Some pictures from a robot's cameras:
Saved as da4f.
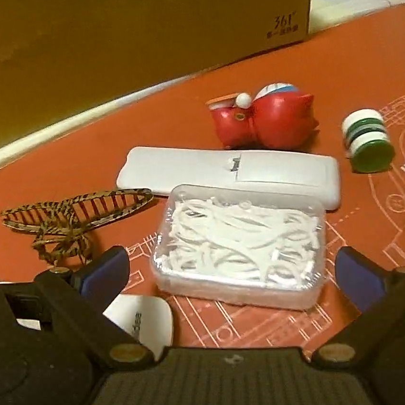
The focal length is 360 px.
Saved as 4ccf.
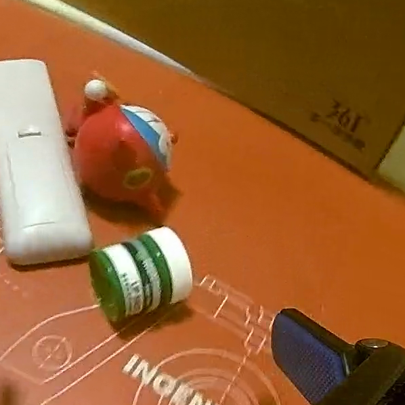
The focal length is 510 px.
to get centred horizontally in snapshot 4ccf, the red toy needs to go right.
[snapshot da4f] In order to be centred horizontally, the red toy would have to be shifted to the left.
